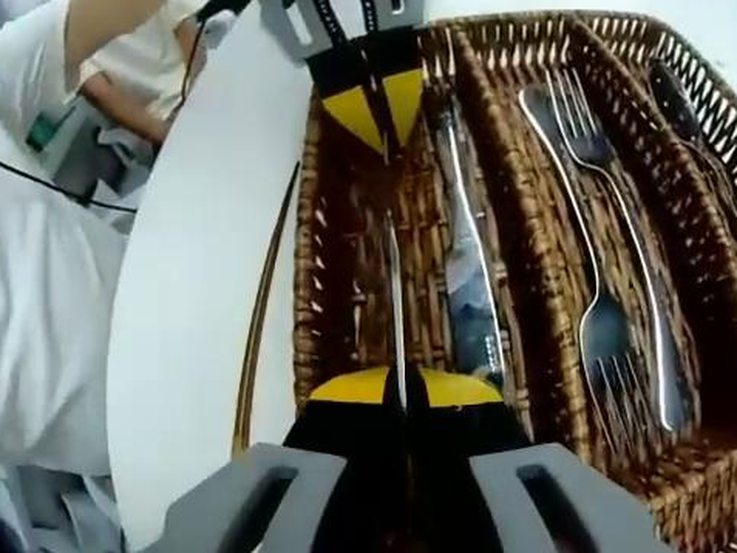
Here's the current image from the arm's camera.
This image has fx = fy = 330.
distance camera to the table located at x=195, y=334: 7.2 inches.
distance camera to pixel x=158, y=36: 22.2 inches.
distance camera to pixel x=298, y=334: 4.2 inches.
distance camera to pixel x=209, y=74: 12.5 inches.
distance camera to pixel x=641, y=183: 4.7 inches.
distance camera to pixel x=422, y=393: 3.9 inches.
